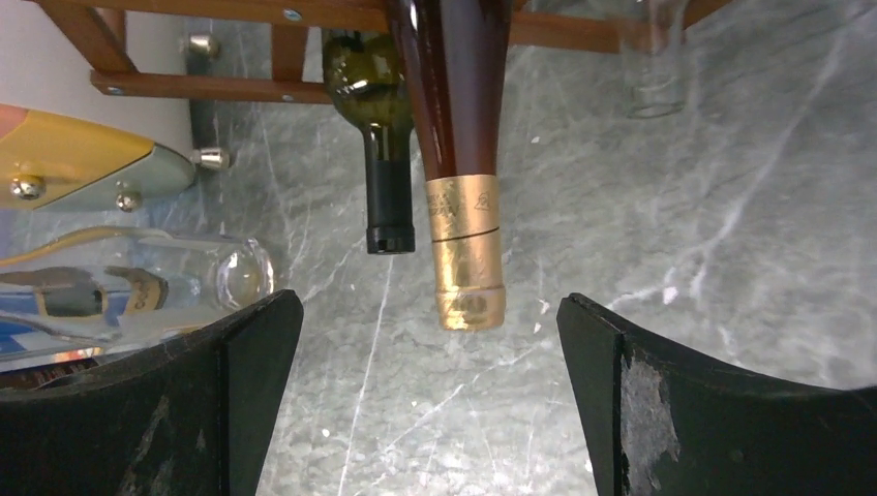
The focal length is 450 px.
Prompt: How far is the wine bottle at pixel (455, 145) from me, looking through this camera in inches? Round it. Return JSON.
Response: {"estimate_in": 7}

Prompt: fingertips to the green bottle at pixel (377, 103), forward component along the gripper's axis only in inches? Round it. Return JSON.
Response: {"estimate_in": 6}

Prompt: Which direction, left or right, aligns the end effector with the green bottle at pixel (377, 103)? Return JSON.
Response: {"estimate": "left"}

